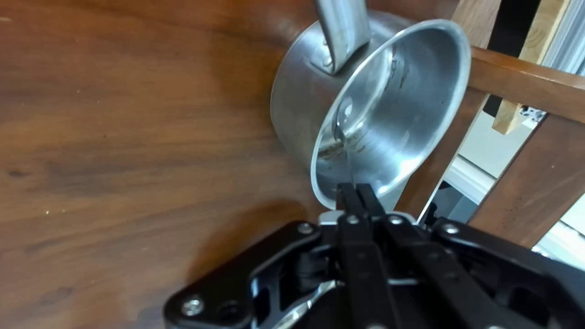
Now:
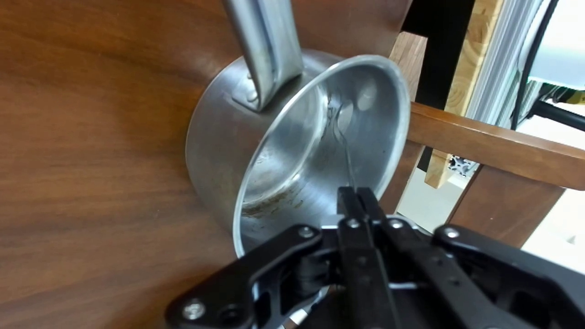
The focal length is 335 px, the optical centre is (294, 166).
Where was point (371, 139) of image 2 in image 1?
[431, 91]
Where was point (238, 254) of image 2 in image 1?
[314, 186]
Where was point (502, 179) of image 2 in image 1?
[568, 128]
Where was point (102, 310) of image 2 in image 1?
[209, 224]
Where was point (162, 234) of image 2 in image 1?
[250, 170]
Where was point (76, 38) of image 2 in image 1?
[195, 20]
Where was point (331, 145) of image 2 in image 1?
[393, 95]
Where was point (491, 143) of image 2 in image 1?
[560, 91]
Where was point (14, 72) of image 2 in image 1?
[157, 50]
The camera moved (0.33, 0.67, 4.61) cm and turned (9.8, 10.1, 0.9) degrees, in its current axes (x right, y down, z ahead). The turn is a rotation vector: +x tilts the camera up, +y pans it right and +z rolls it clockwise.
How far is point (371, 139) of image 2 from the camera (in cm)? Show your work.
Match in image 1: (431, 91)
Lens distortion: small
With the camera's turn undone = (431, 91) rotated by (-9.8, -10.1, -0.9) degrees = (363, 150)
Parallax in y = 150 - 139 = 11 px
Pixels from centre = 150 - 166 = -16 px
Depth = (focal length · move down - pixels from centre · move ahead) / parallax = (335 · 0.67 - (-16) · 4.61) / 11 = (224.45 - (-73.76)) / 11 = 298.21 / 11 = 27.1 cm
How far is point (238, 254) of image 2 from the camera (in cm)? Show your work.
Match in image 1: (314, 186)
Lens distortion: small
With the camera's turn undone = (314, 186) rotated by (-9.8, -10.1, -0.9) degrees = (255, 245)
Parallax in x = 255 - 238 = 17 px
Pixels from centre = 255 - 294 = -39 px
Depth = (focal length · move right - pixels from centre · move ahead) / parallax = (335 · 0.33 - (-39) · 4.61) / 17 = (110.55 - (-179.79)) / 17 = 290.34 / 17 = 17.1 cm
